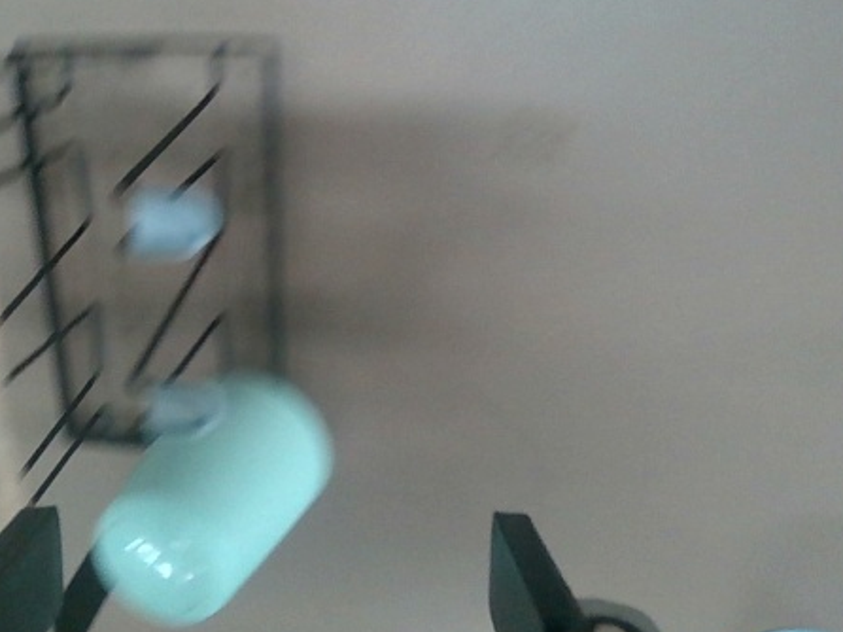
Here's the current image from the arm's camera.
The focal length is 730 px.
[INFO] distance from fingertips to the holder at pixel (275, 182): 23cm
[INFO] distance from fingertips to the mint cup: 12cm
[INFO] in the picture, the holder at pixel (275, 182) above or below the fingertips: above
